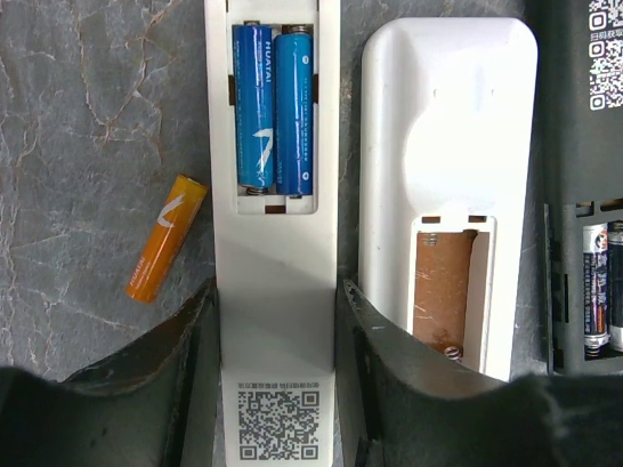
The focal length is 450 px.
Operator: For the orange battery seen at (186, 194) to come late in a sideways sweep across the picture, which side should the sweep start on, left or right?
A) right
B) left
Robot: A) right
Operator: Sweeping a ruler's edge top-to-bottom across the picture, which object does it meet first, the blue battery seen at (252, 71) or the orange battery seen at (186, 194)?
A) the orange battery
B) the blue battery
Robot: B) the blue battery
Operator: Which side of the orange battery seen at (186, 194) do I nudge, left or right, so it ends up farther from the middle of the image?
A) left
B) right
Robot: B) right
